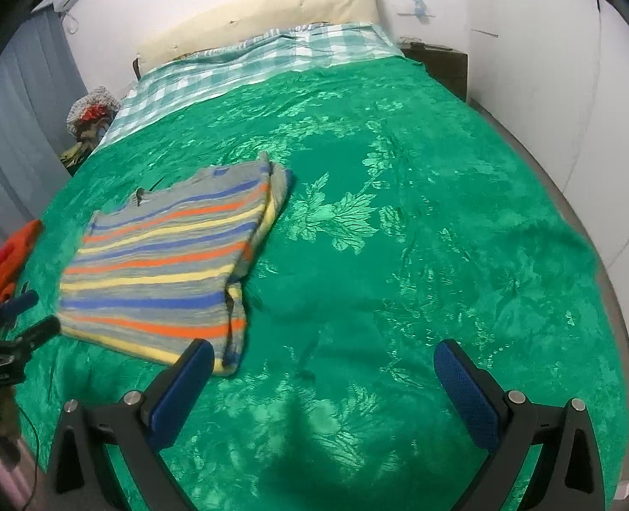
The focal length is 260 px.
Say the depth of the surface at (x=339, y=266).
20 cm

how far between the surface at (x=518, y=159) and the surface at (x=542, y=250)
13 cm

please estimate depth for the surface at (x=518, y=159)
21 cm

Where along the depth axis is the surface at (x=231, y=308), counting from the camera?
20 cm

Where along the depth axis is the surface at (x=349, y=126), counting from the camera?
34 cm

